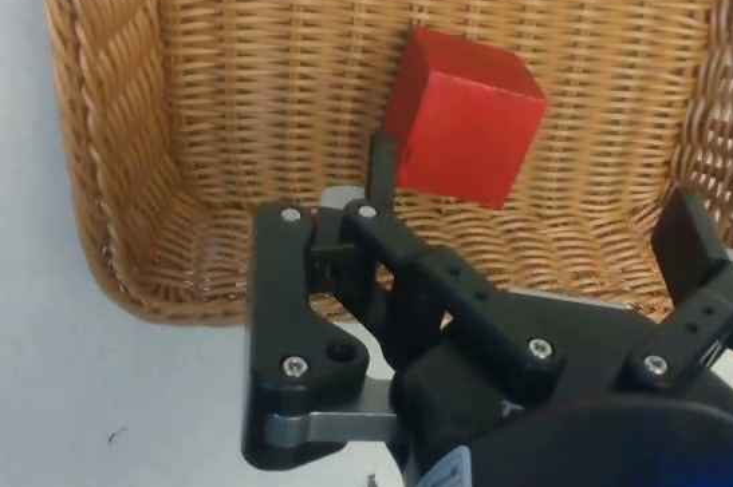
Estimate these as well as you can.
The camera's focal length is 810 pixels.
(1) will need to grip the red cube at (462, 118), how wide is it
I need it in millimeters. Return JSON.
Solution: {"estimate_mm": 65}
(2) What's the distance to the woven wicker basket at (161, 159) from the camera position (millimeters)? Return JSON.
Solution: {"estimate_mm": 352}
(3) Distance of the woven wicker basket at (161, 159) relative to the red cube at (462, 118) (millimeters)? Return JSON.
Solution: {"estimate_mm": 133}
